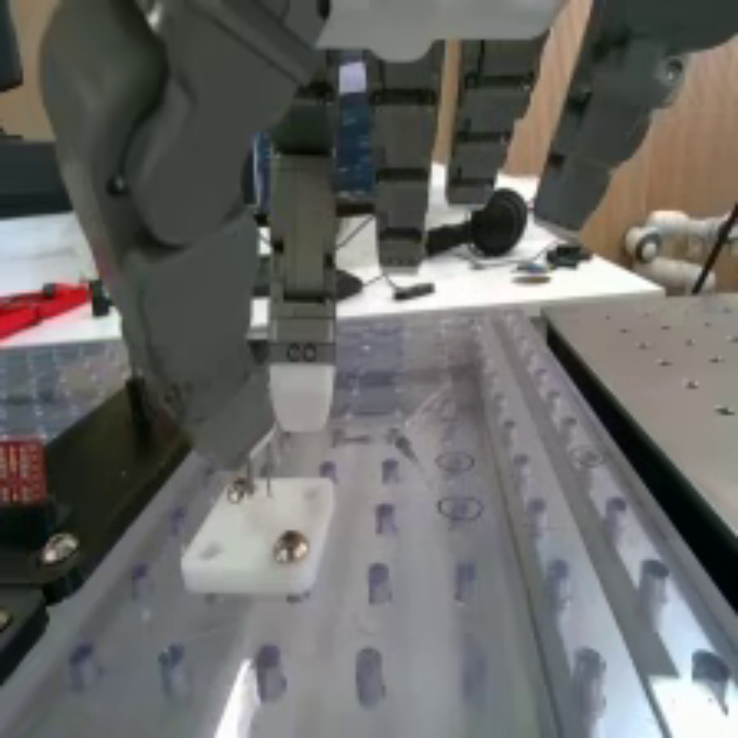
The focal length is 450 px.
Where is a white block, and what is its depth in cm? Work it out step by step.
Location: (238, 551)
Opposite edges: (196, 537), (327, 537)
Size in pixels = 327 − 196 = 131 px
Physical size ≈ 4.1 cm
Distance = focal length × physical size / size in pixels = 450 × 4.1 / 131 = 14.1 cm
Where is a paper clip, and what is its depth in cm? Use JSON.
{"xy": [268, 459], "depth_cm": 18.8}
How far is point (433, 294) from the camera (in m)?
0.695
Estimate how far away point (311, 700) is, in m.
0.100
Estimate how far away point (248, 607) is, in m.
0.123
